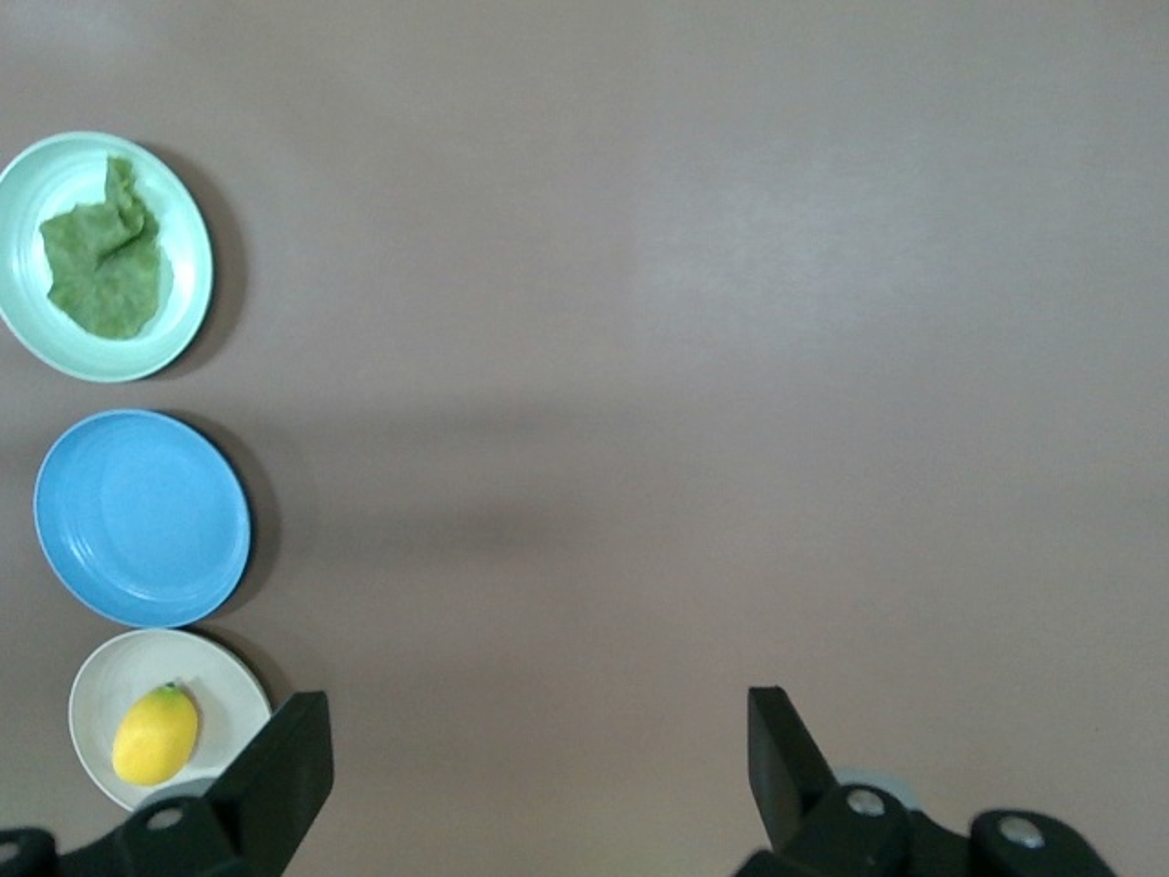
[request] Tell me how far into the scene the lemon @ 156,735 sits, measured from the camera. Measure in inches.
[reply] Depth: 24.0in.
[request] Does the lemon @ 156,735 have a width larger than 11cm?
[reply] No.
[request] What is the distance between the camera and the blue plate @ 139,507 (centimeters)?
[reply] I'd say 63.0cm.
